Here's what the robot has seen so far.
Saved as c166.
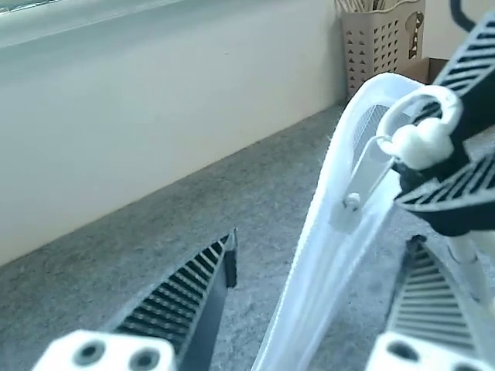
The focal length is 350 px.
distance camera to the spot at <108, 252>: 40 centimetres
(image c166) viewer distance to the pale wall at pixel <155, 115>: 46 centimetres
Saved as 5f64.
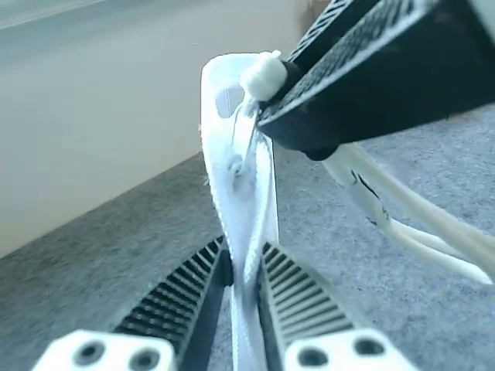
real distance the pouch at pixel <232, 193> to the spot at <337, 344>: 6 centimetres
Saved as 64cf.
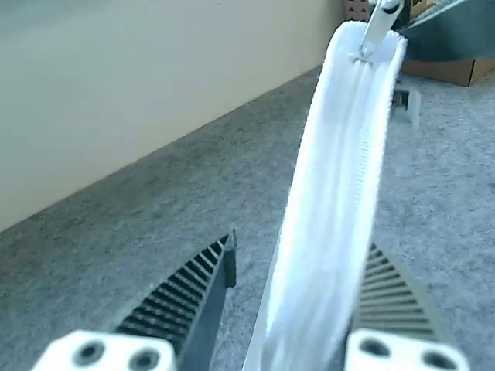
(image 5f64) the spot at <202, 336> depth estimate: 10 centimetres
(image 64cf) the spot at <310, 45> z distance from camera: 55 centimetres
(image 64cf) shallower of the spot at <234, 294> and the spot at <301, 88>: The spot at <234, 294>
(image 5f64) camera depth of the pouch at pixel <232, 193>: 12 centimetres
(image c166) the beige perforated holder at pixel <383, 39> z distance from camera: 54 centimetres
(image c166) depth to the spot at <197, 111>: 49 centimetres
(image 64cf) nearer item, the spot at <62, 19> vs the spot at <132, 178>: The spot at <62, 19>
